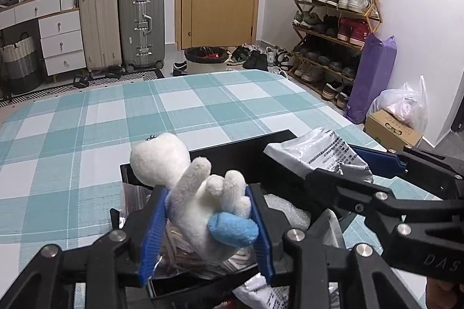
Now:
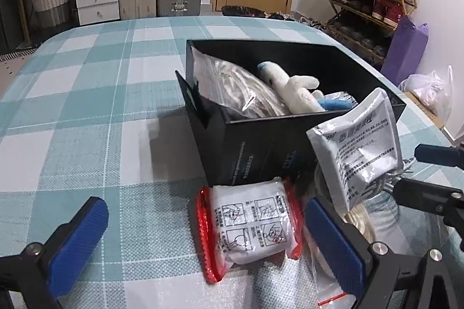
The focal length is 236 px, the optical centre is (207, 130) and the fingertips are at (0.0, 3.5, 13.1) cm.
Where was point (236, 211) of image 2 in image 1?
out of view
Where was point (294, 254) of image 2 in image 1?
out of view
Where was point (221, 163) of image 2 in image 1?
[161, 307]
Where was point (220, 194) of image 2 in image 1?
out of view
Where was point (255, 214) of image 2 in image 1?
out of view
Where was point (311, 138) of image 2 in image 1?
[239, 295]
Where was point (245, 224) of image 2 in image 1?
out of view
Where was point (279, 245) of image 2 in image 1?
out of view
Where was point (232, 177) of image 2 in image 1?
out of view
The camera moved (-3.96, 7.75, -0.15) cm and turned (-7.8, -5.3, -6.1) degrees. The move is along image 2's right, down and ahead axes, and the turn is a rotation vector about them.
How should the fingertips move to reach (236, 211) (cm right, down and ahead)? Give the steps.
Same point in image 1: out of view, so can't triangulate
Estimated depth ≈ 13.4 cm
Right of the camera ≈ 1.7 cm
Down from the camera ≈ 4.8 cm
From the fingertips = (right, down, depth) - fingertips = (1.7, 4.8, 13.4) - (0.0, 3.5, 13.1) = (1.7, 1.3, 0.3) cm
Would the fingertips close on that exact spot? maybe
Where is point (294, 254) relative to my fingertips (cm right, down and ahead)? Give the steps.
Same point in image 1: out of view, so can't triangulate
Estimated depth ≈ 12.0 cm
Right of the camera ≈ 5.2 cm
Down from the camera ≈ 7.4 cm
From the fingertips = (right, down, depth) - fingertips = (5.2, 7.4, 12.0) - (0.0, 3.5, 13.1) = (5.2, 3.9, -1.1) cm
Would the fingertips close on that exact spot? no
